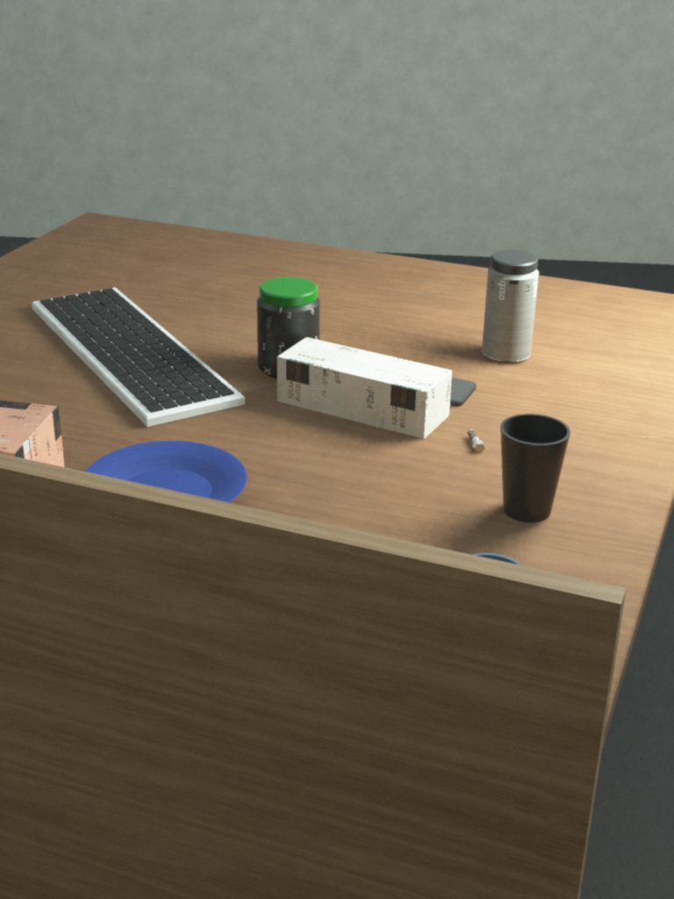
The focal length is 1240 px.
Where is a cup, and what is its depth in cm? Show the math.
Pixel: (531, 464)
Edge pixels: (535, 413), (535, 521)
Span in the image = 521 - 413 = 108 px
Actual span ≈ 11.4 cm
Distance = focal length × actual span / span in the image = 1240 × 11.4 / 108 = 130.9 cm
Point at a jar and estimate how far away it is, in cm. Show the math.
Pixel: (510, 306)
Edge pixels: (504, 362), (515, 250)
Span in the image = √((515 - 504)² + (362 - 250)²) = 113 px
Actual span ≈ 14.8 cm
Distance = focal length × actual span / span in the image = 1240 × 14.8 / 113 = 162.4 cm
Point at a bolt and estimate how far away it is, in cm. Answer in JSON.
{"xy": [476, 442], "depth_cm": 144.2}
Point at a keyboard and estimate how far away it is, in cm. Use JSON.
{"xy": [137, 357], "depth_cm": 163.1}
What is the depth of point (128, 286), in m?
1.913
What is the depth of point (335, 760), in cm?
96.1
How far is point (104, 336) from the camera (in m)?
1.692
